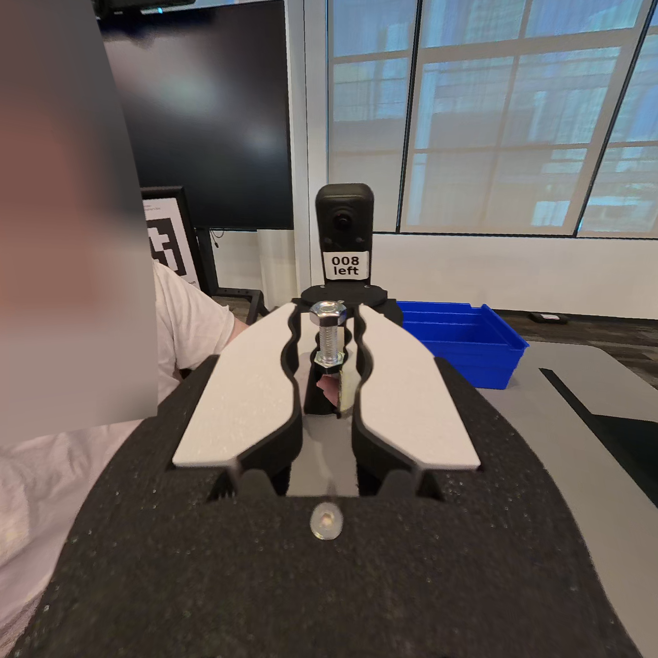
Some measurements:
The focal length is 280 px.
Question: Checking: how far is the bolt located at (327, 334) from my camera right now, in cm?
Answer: Estimated at 14.4 cm.

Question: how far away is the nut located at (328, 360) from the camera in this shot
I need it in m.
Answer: The camera is 0.152 m from the nut located at (328, 360).

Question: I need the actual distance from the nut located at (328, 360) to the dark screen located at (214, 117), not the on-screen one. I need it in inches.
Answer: Somewhere around 70.3 in.

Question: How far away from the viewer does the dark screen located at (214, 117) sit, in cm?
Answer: Its depth is about 142.3 cm.

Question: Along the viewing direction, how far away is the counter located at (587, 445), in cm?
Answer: It's about 40.5 cm away.

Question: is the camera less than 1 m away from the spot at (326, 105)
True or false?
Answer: False.

